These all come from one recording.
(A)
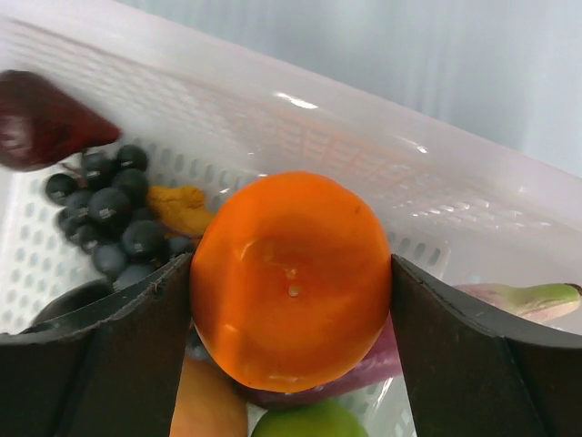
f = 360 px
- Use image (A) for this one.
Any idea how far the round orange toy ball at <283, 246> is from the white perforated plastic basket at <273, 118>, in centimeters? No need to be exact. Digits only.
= 4
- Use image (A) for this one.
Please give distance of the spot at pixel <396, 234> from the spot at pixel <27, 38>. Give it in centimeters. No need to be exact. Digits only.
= 19
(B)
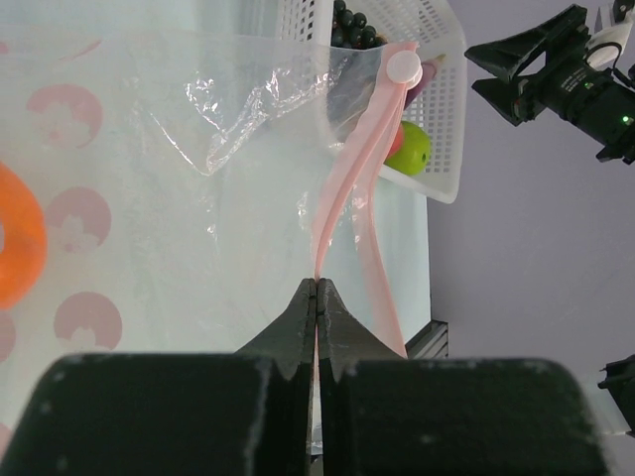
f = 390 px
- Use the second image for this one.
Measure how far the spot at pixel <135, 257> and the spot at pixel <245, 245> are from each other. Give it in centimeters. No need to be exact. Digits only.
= 11
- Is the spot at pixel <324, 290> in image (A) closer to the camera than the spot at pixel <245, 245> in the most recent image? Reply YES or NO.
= YES
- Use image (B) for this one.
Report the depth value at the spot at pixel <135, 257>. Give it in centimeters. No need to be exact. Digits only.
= 31
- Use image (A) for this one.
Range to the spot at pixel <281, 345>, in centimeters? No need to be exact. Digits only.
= 12
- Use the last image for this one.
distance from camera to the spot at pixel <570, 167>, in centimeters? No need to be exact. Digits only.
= 67
